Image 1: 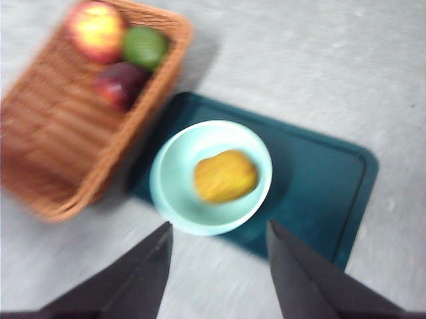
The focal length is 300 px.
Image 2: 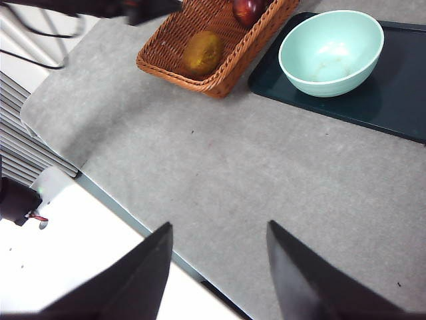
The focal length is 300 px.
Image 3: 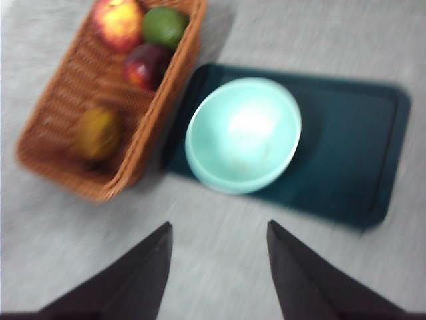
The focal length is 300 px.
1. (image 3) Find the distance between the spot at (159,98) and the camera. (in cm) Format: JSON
{"estimate_cm": 36.2}
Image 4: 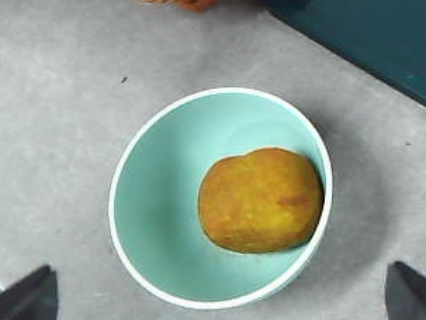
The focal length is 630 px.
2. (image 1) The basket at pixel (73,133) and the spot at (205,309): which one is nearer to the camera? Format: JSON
{"estimate": "spot at (205,309)"}
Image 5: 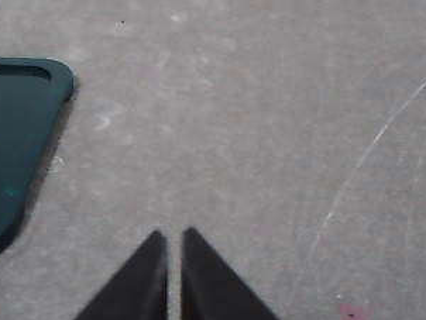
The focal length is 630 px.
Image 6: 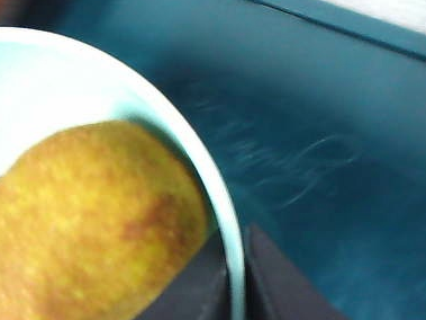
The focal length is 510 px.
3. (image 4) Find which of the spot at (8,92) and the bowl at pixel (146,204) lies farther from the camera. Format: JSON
{"estimate": "spot at (8,92)"}
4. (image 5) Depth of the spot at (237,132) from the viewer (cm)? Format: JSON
{"estimate_cm": 34.7}
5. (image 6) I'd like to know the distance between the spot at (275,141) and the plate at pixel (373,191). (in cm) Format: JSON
{"estimate_cm": 4.7}
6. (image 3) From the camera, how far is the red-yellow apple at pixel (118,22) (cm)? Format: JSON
{"estimate_cm": 41.3}
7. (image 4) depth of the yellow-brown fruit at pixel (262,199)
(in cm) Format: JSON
{"estimate_cm": 32.1}
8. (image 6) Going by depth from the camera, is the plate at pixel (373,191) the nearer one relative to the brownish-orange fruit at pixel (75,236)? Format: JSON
{"estimate": false}
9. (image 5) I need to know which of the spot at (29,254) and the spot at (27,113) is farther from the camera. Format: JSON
{"estimate": "spot at (27,113)"}
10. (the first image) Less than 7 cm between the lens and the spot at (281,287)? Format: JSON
{"estimate": false}
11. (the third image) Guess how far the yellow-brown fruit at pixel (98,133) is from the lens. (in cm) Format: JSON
{"estimate_cm": 37.9}
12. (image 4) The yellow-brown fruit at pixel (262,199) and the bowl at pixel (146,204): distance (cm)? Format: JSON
{"estimate_cm": 7.3}
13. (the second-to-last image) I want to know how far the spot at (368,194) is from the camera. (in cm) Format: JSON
{"estimate_cm": 31.3}
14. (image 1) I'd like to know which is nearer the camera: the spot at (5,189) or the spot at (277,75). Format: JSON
{"estimate": "spot at (5,189)"}
